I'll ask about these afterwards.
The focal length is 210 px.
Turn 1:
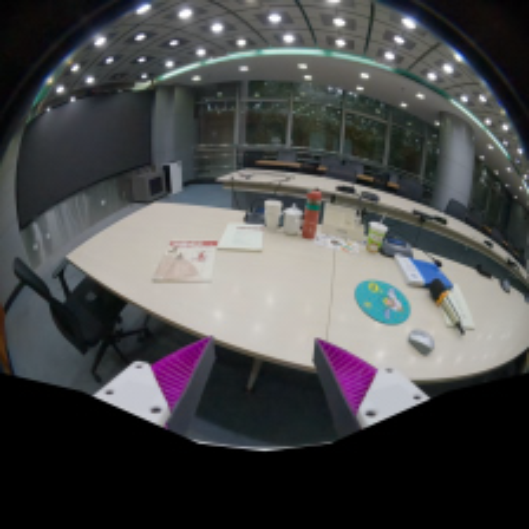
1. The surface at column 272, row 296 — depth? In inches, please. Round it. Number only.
24
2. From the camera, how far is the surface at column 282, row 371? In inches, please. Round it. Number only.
45
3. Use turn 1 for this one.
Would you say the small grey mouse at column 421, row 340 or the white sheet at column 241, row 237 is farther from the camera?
white sheet
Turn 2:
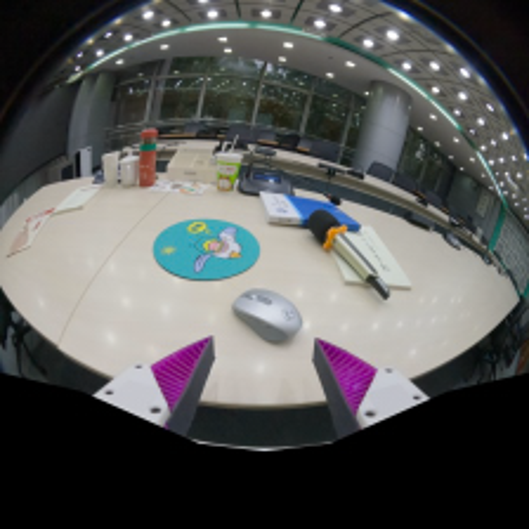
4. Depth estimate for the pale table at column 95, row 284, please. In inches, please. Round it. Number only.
10
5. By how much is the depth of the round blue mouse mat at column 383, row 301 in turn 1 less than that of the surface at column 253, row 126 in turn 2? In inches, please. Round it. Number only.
147
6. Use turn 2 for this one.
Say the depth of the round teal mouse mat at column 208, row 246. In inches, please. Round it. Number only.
16
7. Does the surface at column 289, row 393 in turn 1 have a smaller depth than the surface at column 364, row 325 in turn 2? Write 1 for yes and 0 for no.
0
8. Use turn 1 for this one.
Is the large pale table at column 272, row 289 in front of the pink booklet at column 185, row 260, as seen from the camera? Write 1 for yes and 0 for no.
1
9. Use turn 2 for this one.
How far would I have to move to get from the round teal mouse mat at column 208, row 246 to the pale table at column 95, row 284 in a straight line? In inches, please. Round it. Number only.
9
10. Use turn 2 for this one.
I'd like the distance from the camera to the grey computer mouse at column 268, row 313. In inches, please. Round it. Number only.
10
